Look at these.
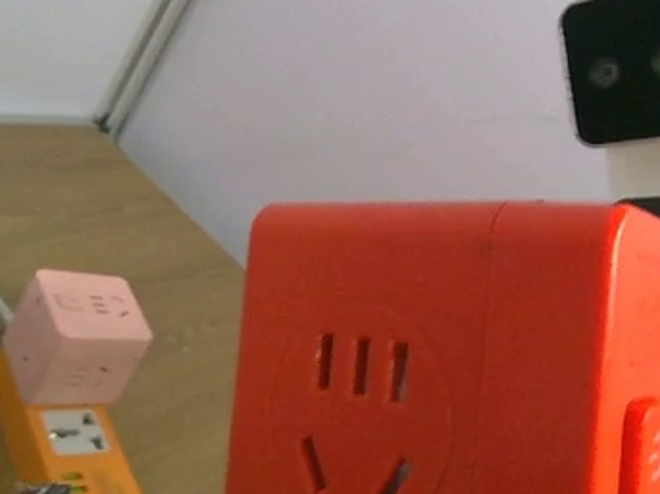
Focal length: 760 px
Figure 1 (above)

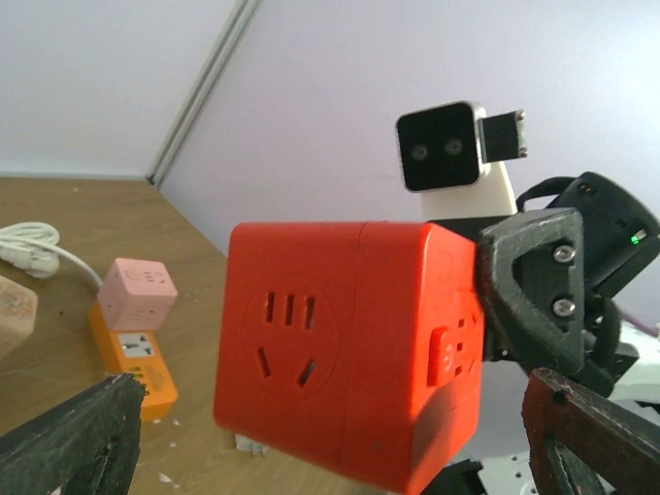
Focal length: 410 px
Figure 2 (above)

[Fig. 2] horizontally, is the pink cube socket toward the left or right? Left.
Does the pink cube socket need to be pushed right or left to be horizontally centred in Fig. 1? Right.
